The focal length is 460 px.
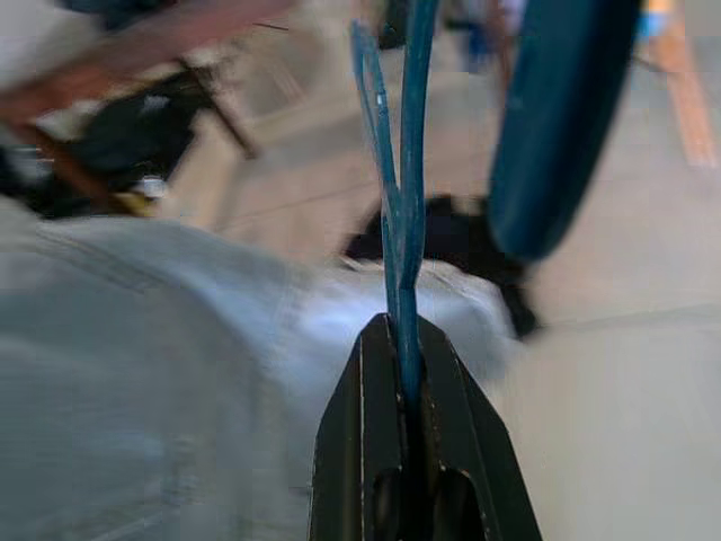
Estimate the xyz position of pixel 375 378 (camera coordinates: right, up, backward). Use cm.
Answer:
(0.3, -1.9, -7.8)

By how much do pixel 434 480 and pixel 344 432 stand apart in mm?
15

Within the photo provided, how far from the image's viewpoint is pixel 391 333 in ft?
0.30

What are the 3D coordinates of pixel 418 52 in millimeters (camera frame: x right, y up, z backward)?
(11, 38, -80)

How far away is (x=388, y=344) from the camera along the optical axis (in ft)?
0.28

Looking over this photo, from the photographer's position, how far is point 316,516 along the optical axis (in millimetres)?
61

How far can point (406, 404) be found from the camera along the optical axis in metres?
0.08

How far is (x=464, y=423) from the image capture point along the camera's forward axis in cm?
7.1

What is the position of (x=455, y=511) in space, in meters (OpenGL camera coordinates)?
(0.014, -0.036, -0.066)

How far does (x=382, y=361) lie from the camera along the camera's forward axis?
82 mm

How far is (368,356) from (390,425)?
0.051ft

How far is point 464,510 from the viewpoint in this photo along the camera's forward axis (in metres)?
0.07

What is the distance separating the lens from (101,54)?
0.88m

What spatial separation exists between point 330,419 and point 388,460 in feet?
0.04

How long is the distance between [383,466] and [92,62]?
107.5 centimetres

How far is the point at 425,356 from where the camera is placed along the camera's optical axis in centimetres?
8.3
